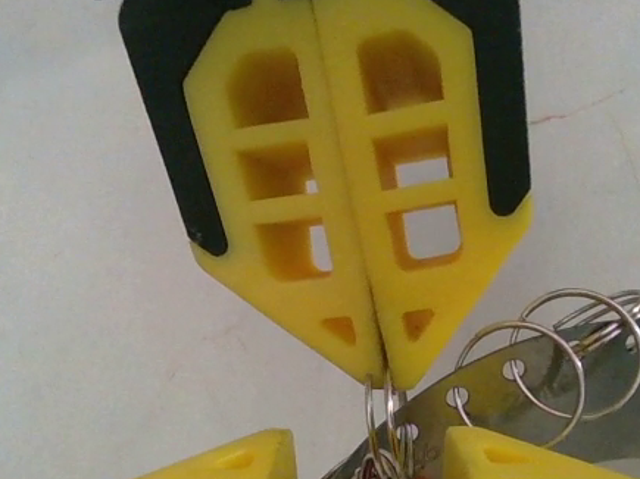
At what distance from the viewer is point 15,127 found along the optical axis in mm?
297

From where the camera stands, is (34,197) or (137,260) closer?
(137,260)

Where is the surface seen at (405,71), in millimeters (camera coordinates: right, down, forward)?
(12, -25, 84)

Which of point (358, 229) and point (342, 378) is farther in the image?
point (342, 378)

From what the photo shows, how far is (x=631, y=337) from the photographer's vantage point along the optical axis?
0.10 m

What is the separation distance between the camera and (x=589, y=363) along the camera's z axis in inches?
4.00

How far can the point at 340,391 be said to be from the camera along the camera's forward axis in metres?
0.19

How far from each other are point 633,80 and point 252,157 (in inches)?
7.22

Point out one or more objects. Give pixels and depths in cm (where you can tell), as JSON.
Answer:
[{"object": "thin wire split ring", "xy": [384, 412]}, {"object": "smooth white table", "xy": [34, 331], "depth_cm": 24.0}]

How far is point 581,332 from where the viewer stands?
0.10 meters

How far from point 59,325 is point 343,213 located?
0.19 m

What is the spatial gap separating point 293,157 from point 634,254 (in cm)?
14.4

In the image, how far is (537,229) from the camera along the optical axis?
19.6 cm

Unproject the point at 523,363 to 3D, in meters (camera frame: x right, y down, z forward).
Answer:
(0.037, 0.023, 0.104)

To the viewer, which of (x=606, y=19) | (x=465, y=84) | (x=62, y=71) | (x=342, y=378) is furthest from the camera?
(x=62, y=71)

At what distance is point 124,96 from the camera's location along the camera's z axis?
0.28 m

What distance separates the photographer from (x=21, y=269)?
256 mm

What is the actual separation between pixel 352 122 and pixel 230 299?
0.15m
